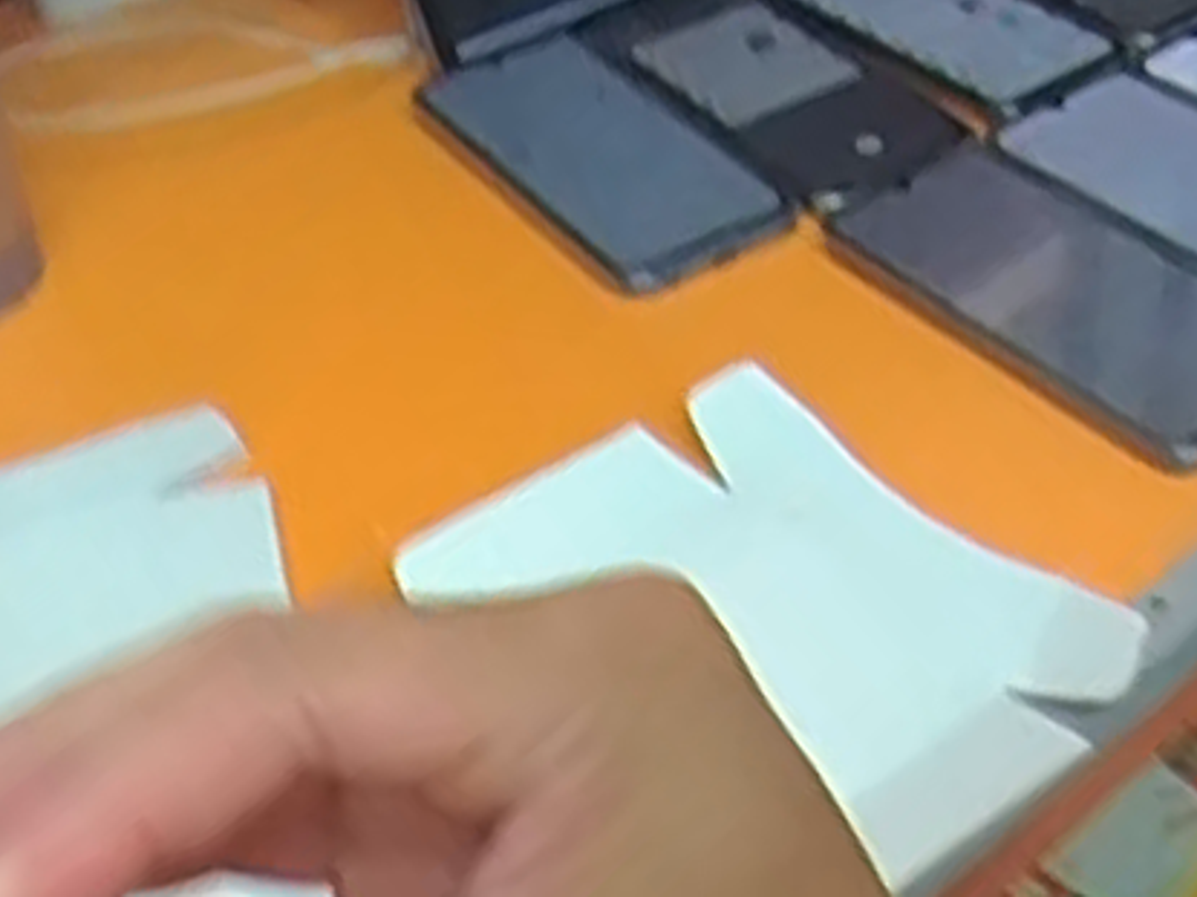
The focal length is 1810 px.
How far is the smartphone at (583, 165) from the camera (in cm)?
68.7
